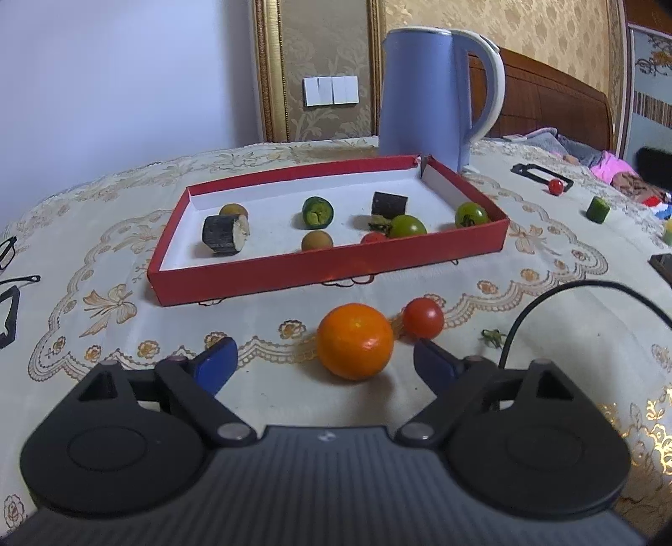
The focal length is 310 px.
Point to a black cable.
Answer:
[588, 283]

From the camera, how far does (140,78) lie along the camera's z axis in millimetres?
686

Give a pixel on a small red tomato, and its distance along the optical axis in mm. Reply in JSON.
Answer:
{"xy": [423, 317], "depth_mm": 185}

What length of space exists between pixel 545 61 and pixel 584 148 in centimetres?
51.4

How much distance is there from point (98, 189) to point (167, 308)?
1.666ft

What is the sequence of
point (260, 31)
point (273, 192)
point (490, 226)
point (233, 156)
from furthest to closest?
point (260, 31) > point (233, 156) > point (273, 192) > point (490, 226)

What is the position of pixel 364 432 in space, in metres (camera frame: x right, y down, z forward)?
(0.008, 0.037, 0.062)

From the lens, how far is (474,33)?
0.307 m

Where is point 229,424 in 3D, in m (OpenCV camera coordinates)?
(-0.023, 0.037, 0.064)

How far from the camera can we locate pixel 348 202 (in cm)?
35.7

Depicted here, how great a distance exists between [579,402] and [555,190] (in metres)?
0.478

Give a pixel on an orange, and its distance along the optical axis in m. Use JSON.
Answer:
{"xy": [355, 341], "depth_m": 0.158}

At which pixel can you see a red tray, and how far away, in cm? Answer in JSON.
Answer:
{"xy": [328, 269], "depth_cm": 23.7}

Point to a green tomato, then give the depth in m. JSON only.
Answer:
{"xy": [407, 227], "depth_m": 0.256}

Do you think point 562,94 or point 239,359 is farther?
point 562,94

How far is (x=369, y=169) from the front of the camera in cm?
39.5

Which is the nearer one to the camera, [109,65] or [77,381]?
[77,381]

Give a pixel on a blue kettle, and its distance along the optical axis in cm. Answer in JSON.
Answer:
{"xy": [424, 92], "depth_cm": 37.2}

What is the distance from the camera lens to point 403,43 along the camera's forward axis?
1.147ft

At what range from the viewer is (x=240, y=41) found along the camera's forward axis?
0.745 metres

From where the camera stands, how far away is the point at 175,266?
0.268m

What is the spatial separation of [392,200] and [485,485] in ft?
0.872

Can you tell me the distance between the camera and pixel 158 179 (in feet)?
1.656
